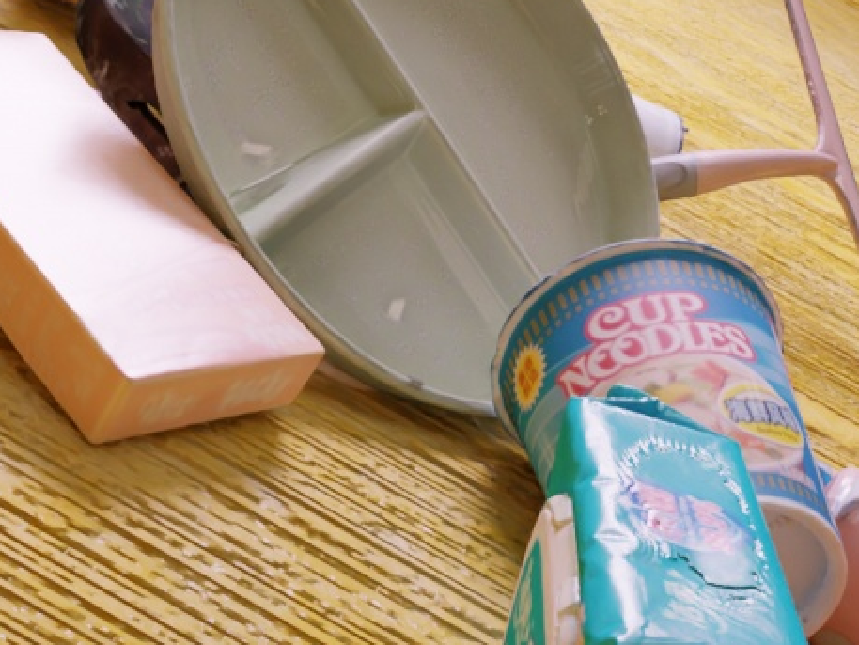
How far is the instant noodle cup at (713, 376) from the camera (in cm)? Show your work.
Opposite edges: (495, 360), (847, 565)
Actual size ~ 12.3 cm
Apparent size = sqrt((847 - 495)**2 + (565 - 360)**2) = 407 px
Focal length ~ 1720 px
Depth = focal length * actual size / apparent size = 1720 * 12.3 / 407 = 52.0 cm
